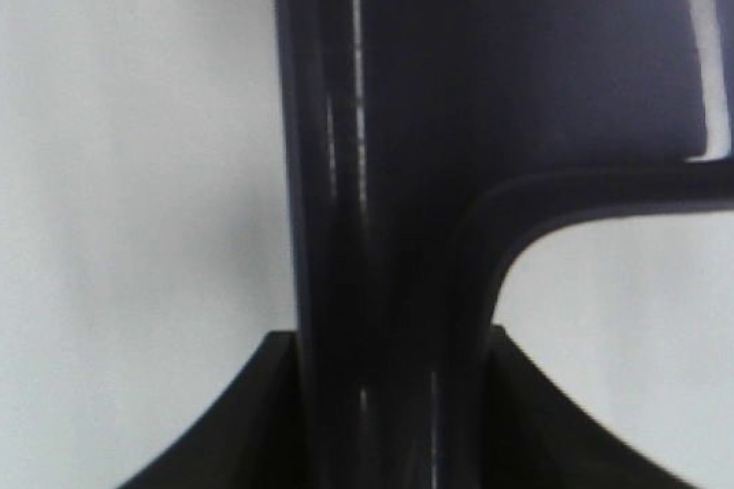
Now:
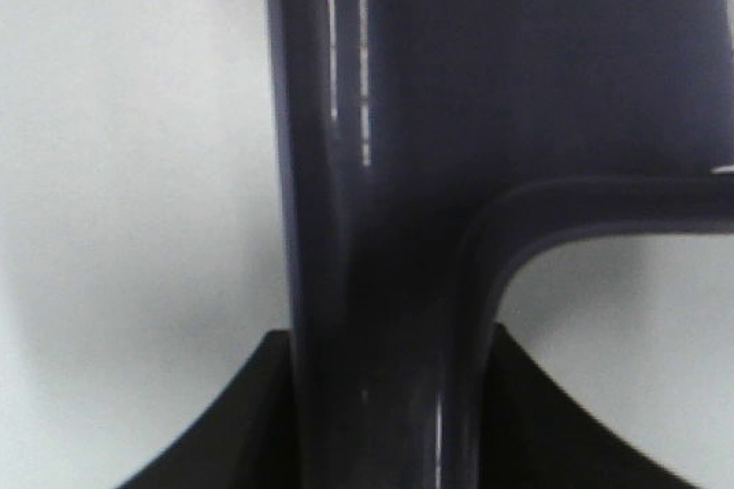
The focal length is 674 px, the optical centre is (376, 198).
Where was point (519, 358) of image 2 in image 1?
on the gripper
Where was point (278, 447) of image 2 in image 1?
on the gripper
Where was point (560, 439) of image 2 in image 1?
on the gripper
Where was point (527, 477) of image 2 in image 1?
on the gripper
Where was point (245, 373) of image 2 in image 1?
on the gripper
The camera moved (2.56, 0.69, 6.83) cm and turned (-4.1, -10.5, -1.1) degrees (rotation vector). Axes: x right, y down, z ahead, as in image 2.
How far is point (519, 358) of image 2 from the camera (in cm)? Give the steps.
In image 1: it moves with the camera, so can't triangulate
Depth ≈ 10.4 cm
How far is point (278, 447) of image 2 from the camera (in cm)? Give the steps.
In image 1: it moves with the camera, so can't triangulate
Depth ≈ 9.8 cm
